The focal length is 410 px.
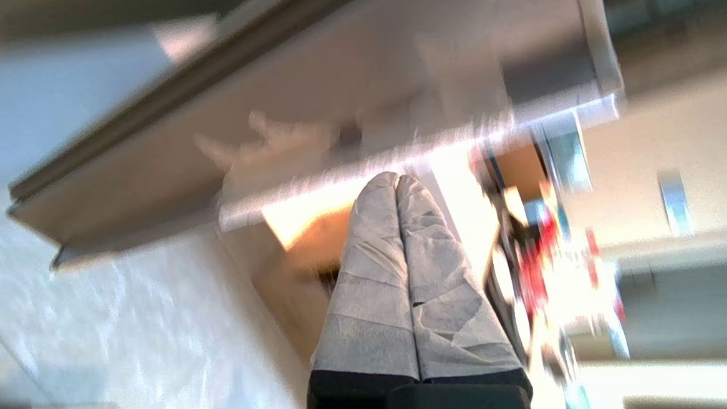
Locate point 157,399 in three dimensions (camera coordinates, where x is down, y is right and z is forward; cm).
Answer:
(54.1, -57.3, 111.5)

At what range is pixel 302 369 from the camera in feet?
5.183

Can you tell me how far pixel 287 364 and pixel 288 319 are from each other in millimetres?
198

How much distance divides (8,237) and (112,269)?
0.238 m

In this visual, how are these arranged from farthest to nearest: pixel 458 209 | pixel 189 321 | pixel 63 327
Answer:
pixel 189 321
pixel 63 327
pixel 458 209

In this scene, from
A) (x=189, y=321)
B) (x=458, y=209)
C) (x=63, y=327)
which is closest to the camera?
(x=458, y=209)

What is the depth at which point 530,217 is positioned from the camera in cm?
110.1

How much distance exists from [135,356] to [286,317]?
1.627 feet

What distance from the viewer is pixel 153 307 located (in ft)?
3.869

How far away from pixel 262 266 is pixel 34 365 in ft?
2.417

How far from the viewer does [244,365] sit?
1369mm

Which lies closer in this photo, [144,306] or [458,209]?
[458,209]

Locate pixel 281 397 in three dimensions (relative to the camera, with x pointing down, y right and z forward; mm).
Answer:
(695, -301, 1462)

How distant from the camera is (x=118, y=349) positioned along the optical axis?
1073mm

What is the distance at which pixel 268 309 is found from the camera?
1.483 meters

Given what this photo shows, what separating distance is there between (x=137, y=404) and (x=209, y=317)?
0.310m

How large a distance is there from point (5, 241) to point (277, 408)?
0.961m

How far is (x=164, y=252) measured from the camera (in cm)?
124.7

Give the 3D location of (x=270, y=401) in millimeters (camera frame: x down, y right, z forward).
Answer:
(692, -330, 1422)

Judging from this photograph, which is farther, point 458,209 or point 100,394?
point 100,394

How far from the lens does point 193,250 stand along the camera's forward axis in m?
1.335

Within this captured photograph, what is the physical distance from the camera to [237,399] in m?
1.317

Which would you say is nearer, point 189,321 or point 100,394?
point 100,394
